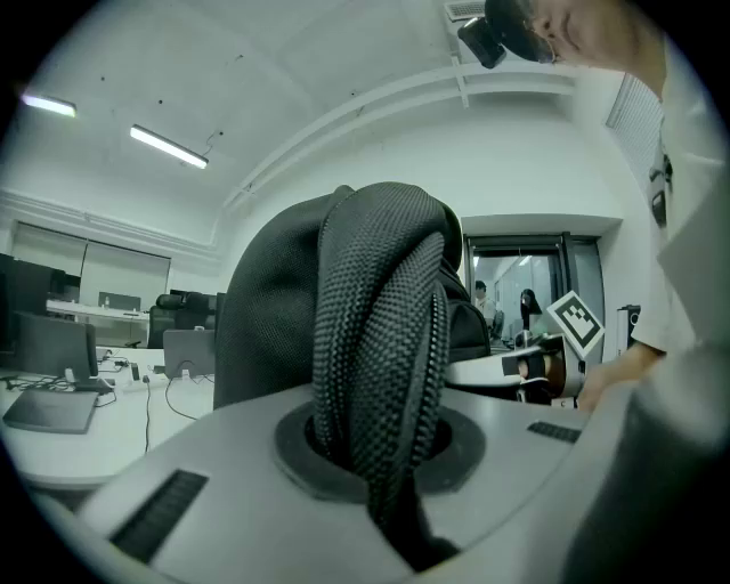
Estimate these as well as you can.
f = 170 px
The estimated depth of pixel <227, 192> from the camera is 8 feet.
The distance of pixel <227, 192> from pixel <445, 170> is about 12 feet.
The photo places pixel <325, 153> at a depth of 6 feet.
Seen from the camera, pixel <282, 142> lies at a depth of 6 feet.
Of pixel <354, 168> and pixel <220, 194>, the shallower in depth is pixel <354, 168>.
The real-world distance between pixel <325, 153> and pixel <266, 200> is approximately 4 feet.
